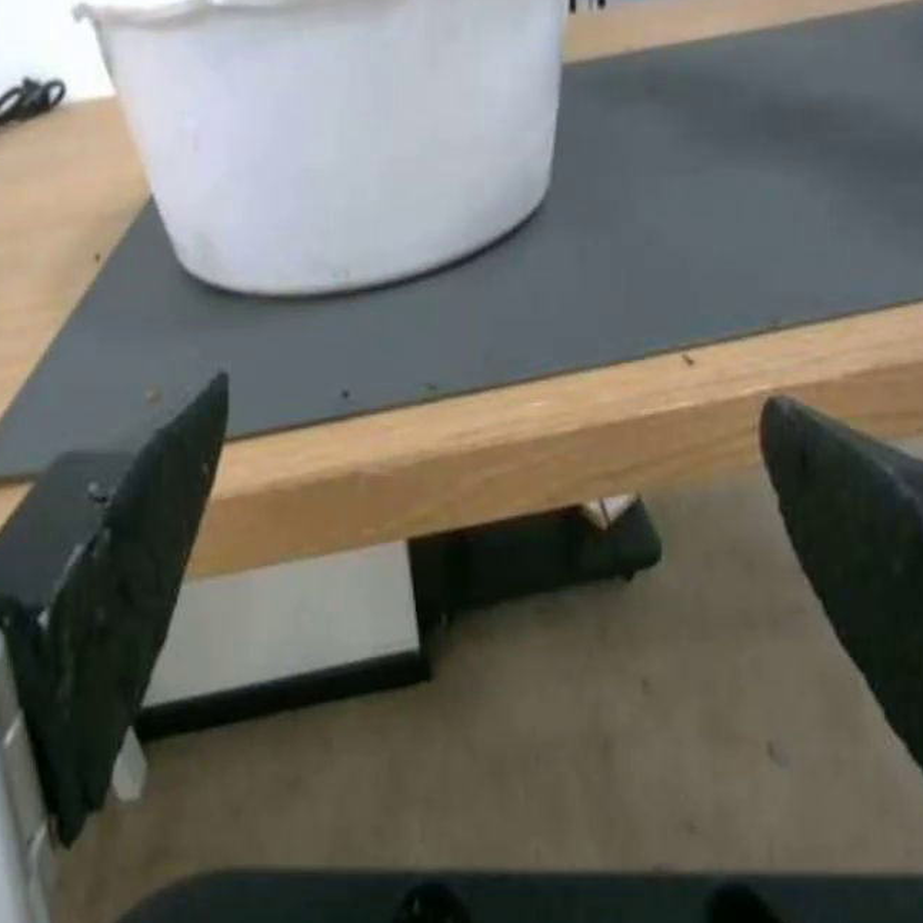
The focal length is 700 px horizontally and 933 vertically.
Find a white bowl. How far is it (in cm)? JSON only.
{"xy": [340, 100], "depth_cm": 23.9}
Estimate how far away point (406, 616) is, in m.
1.121
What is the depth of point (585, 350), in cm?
23.0
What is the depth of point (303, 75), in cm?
23.3
